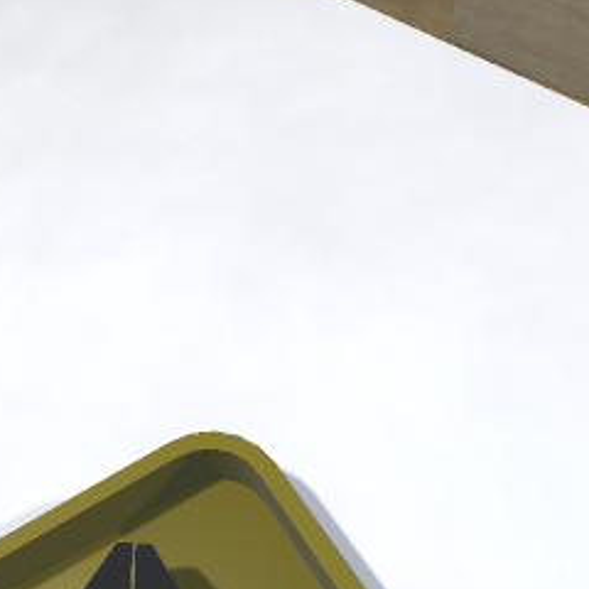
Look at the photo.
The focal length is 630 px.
[request] The point at <23, 536> is how far from the camera? Roughly is fine. Reply in plain English.
[reply] The range from the camera to the point at <23, 536> is 5 inches.
[request] How far is the point at <133, 413> located from the point at <38, 214>? Roughly is fine. Reply in plain English.
[reply] The distance separating the point at <133, 413> and the point at <38, 214> is roughly 4 inches.
[request] I need to know: is the point at <133, 413> nearer the camera than the point at <469, 224> is? (yes/no)
[reply] Yes.
[request] Which is further off, the point at <133, 45> or the point at <38, 214>? Reply in plain English.
[reply] Between the point at <133, 45> and the point at <38, 214>, the object deeper in the scene is the point at <133, 45>.
